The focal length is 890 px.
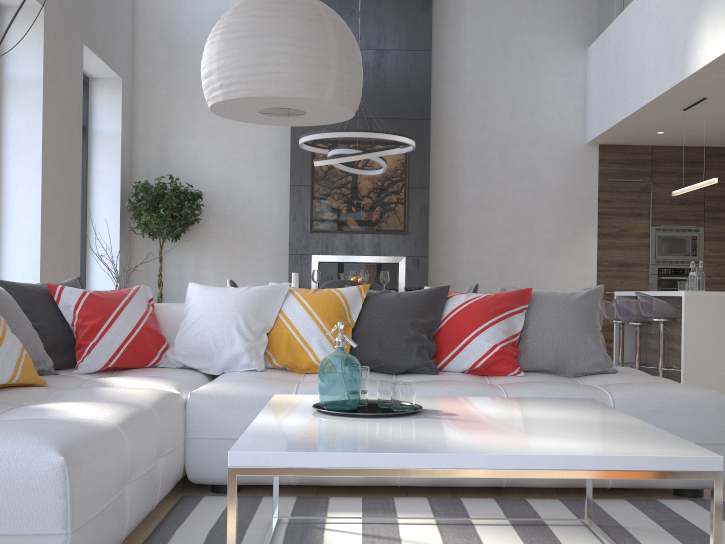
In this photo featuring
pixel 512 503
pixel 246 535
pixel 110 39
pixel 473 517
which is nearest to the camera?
pixel 246 535

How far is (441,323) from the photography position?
4.12 metres

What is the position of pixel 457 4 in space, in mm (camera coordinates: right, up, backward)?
(1057, 2959, -9855)

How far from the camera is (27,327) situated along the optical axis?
141 inches

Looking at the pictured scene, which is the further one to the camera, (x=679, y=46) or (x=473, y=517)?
(x=679, y=46)

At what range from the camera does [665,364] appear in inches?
303

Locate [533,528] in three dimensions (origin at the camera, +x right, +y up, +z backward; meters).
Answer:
(0.58, -0.86, -2.94)

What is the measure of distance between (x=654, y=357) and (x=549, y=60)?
12.1 ft

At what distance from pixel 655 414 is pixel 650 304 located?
3.76 meters

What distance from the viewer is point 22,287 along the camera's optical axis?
13.1ft

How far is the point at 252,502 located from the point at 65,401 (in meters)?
0.81

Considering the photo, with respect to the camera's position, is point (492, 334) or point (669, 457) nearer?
point (669, 457)

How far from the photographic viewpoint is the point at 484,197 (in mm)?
9802

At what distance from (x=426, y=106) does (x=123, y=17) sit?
10.9ft

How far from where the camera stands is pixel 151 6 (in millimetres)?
9831

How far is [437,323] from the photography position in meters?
4.10

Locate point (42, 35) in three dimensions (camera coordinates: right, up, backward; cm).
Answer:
(-251, 185, -705)

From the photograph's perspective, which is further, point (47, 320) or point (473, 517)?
point (47, 320)

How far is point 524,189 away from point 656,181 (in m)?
1.48

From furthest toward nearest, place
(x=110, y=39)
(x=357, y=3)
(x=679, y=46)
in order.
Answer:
(x=357, y=3)
(x=110, y=39)
(x=679, y=46)

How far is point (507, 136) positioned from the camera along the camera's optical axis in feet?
32.2

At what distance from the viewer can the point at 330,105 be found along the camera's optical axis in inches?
125

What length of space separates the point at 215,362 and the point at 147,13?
6.88 meters
